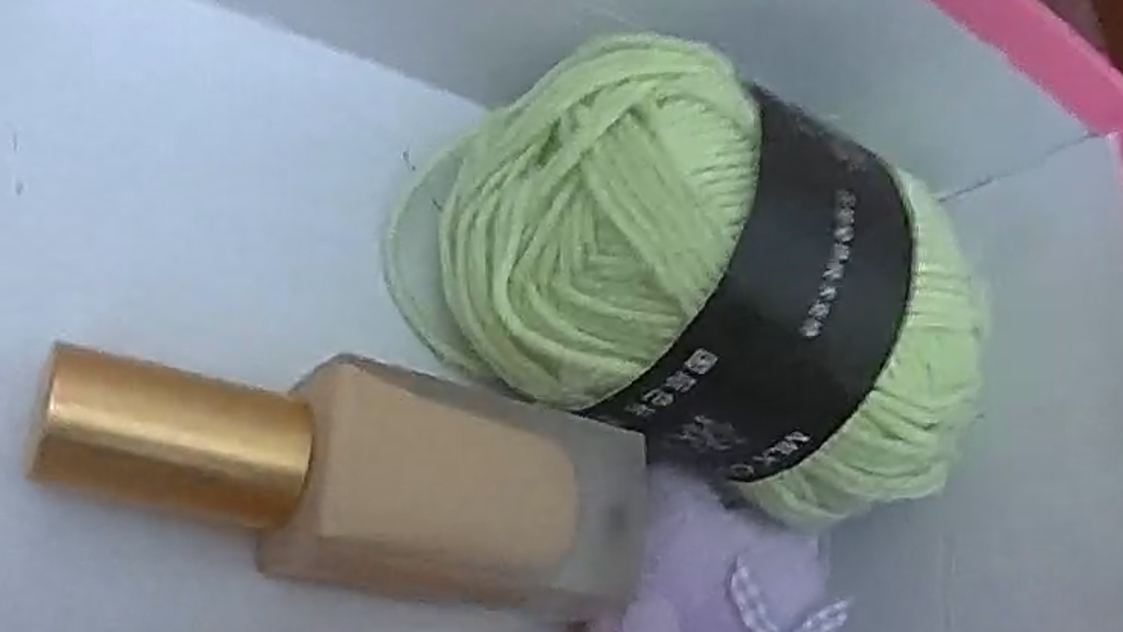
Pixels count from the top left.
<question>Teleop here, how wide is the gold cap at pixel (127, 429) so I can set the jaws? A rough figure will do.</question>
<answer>2 cm</answer>
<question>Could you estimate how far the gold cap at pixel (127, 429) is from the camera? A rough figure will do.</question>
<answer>17 cm</answer>
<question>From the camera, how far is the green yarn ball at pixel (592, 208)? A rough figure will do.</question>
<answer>19 cm</answer>
